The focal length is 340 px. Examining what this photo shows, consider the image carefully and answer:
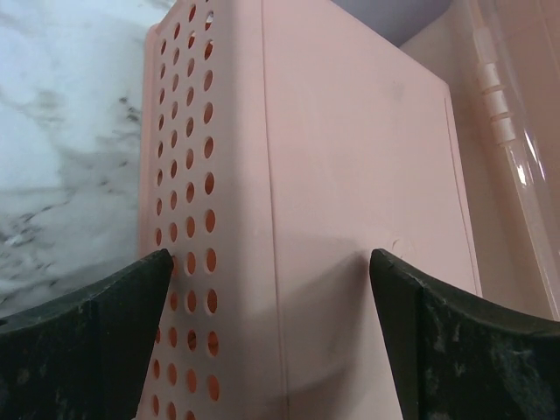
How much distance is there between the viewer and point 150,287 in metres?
0.126

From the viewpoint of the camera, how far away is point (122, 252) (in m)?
0.166

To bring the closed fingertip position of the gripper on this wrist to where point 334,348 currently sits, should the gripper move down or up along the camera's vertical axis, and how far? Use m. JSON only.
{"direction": "down", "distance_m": 0.032}

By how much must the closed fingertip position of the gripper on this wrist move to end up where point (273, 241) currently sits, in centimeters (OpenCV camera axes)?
(0.3, -0.9, -2.8)

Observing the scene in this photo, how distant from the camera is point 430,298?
8.9cm

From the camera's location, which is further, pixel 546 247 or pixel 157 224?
pixel 546 247

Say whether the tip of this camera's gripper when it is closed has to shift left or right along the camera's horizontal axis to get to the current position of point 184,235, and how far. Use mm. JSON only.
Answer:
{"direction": "left", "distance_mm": 35}

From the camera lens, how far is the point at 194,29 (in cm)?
15.2

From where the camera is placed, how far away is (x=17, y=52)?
0.153 metres

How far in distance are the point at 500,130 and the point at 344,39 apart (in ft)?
0.482

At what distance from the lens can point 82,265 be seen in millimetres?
154

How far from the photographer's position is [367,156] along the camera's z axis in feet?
0.543

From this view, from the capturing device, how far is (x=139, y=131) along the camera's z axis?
183 mm

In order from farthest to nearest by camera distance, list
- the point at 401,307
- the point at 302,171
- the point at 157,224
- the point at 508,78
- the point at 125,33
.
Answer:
the point at 508,78 > the point at 125,33 > the point at 157,224 > the point at 302,171 > the point at 401,307

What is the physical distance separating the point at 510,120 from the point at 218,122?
220 mm

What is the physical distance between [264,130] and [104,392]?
0.097m

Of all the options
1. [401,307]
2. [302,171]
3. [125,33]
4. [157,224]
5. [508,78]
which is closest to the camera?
[401,307]

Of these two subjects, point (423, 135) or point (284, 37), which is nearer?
point (284, 37)

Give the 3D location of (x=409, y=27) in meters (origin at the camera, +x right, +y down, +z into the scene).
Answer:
(0.114, -0.167, 0.306)

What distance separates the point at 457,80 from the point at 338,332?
0.738ft

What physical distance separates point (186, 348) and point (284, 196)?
70 mm

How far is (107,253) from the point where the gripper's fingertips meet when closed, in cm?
7.8

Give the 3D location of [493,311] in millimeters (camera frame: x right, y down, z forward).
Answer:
(49, 23, 79)

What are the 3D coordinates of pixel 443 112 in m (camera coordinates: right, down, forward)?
(0.109, -0.068, 0.230)

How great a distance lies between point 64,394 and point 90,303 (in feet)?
0.070

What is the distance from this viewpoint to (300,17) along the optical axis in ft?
0.503

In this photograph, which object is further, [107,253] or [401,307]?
[107,253]
